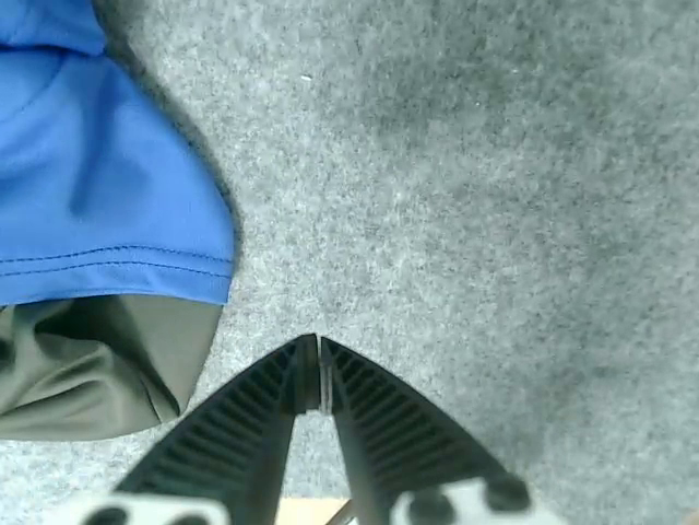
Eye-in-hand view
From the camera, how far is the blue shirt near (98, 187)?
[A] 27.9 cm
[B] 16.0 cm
[B] 16.0 cm
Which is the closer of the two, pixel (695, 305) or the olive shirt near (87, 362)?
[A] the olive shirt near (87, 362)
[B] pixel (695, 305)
[A] the olive shirt near (87, 362)
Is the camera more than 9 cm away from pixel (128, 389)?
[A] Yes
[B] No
[A] Yes
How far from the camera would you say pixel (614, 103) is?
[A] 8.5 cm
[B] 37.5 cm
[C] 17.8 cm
[C] 17.8 cm
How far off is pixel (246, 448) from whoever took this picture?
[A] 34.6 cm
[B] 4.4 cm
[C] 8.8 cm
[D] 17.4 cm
[C] 8.8 cm
